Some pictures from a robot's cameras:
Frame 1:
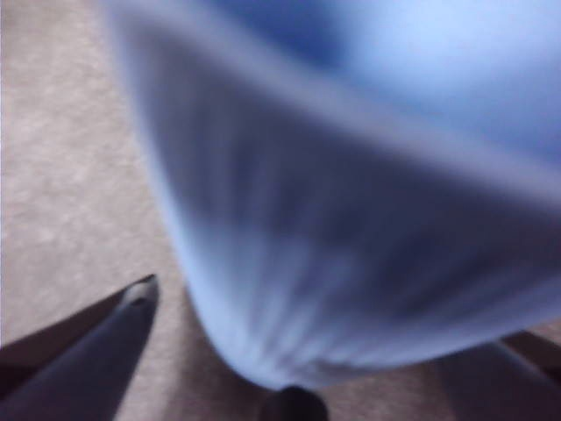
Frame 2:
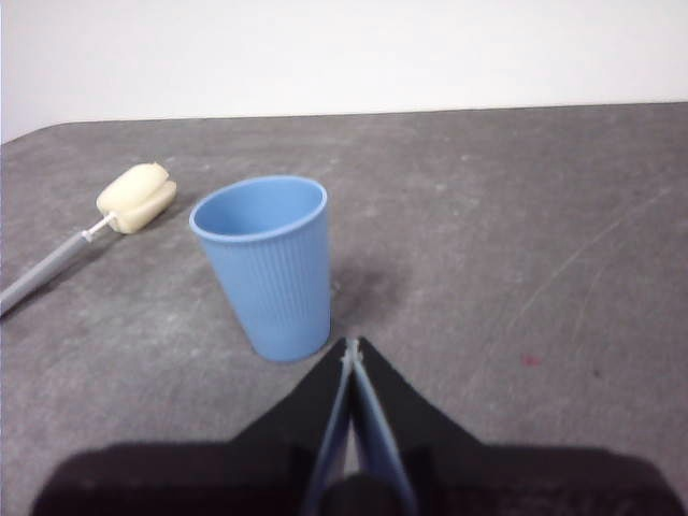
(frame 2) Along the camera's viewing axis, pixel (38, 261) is 48.5 cm out.
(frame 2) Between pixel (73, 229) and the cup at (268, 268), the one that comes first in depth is the cup at (268, 268).
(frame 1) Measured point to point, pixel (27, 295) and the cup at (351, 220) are 15.7 cm apart.
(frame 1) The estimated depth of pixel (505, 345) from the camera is 7.2 cm.
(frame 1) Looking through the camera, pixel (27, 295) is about 14.8 cm away.
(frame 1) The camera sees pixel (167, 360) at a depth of 13.5 cm.
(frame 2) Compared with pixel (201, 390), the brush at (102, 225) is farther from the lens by 17.9 cm.
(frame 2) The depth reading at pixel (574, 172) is 50.1 cm.
